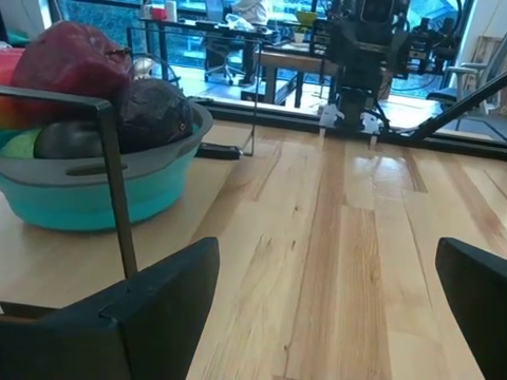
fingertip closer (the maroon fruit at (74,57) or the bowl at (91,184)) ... bowl
